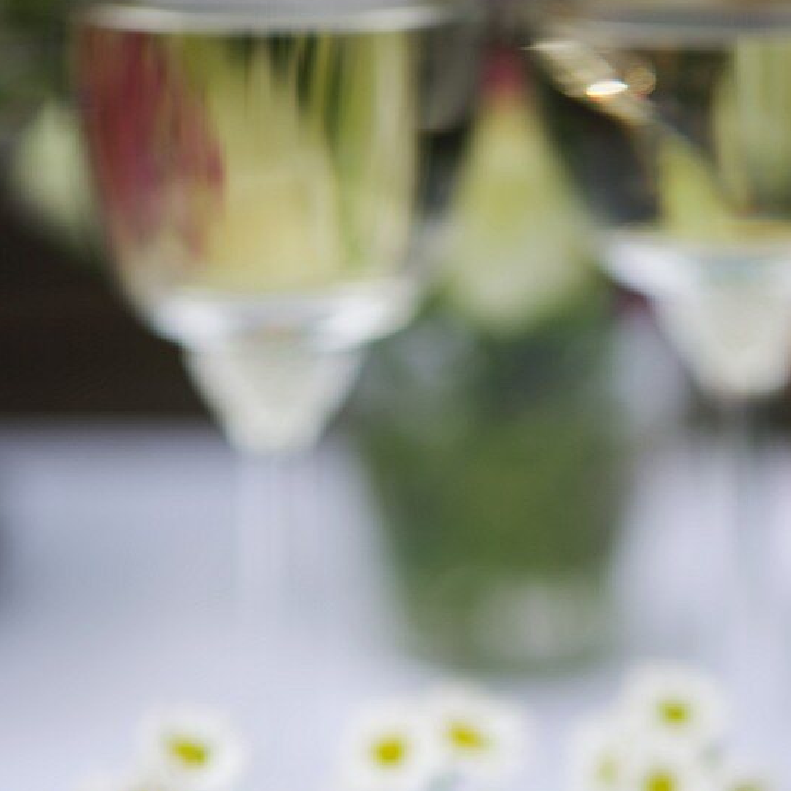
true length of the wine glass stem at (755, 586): 7.9 cm.
